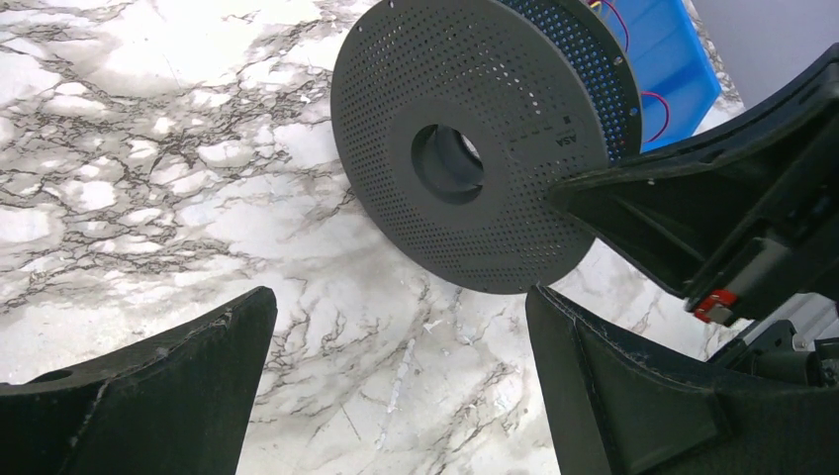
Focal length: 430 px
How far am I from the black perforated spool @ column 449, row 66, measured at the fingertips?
5.5 inches
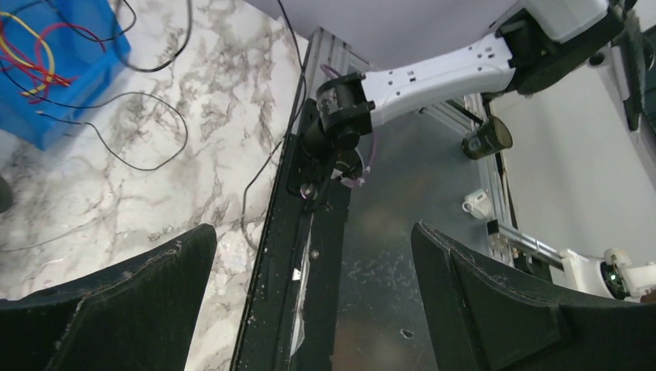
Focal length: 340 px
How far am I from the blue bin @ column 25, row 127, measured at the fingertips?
13.2 inches
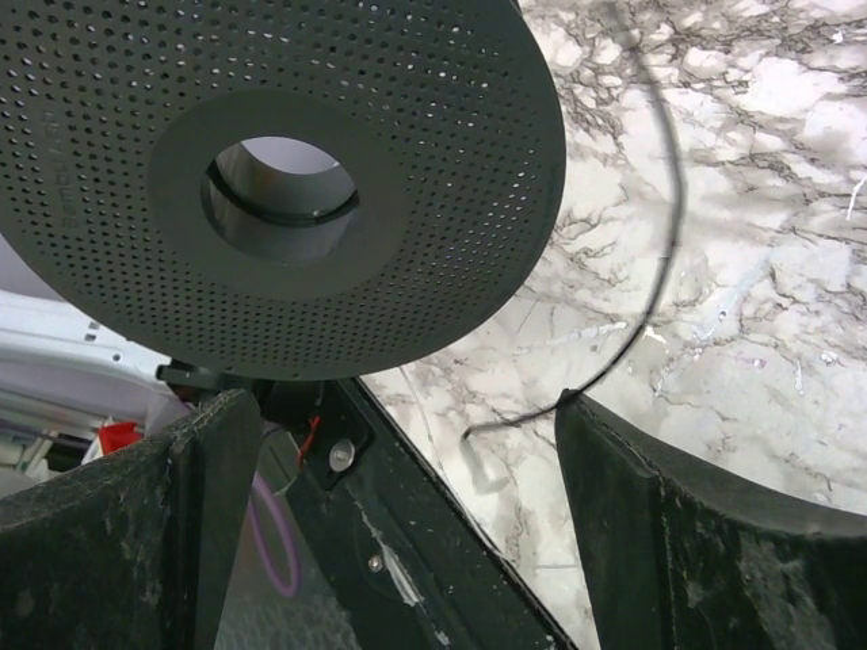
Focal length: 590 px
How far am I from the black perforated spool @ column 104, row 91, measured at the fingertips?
4.9 inches
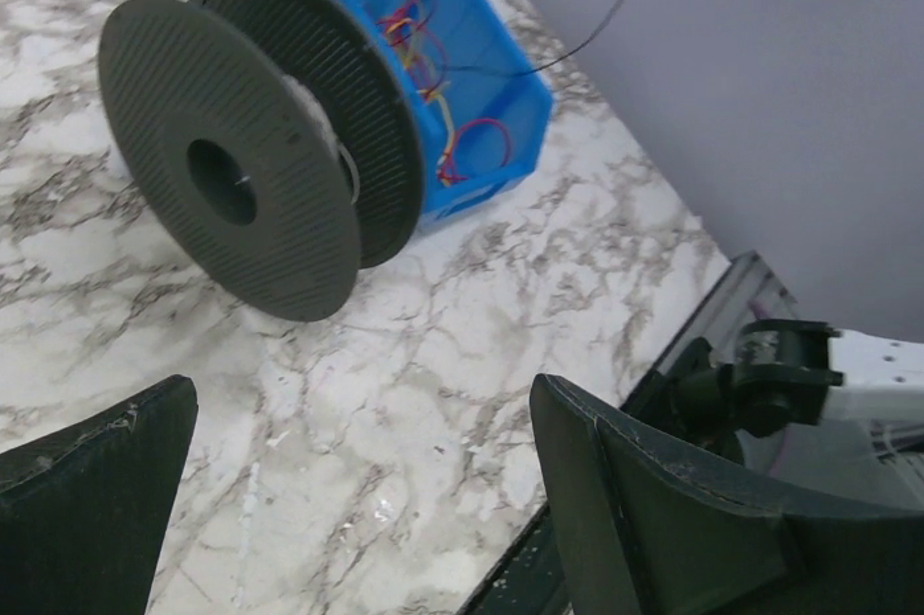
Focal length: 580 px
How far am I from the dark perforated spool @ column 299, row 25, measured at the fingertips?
9.2 inches
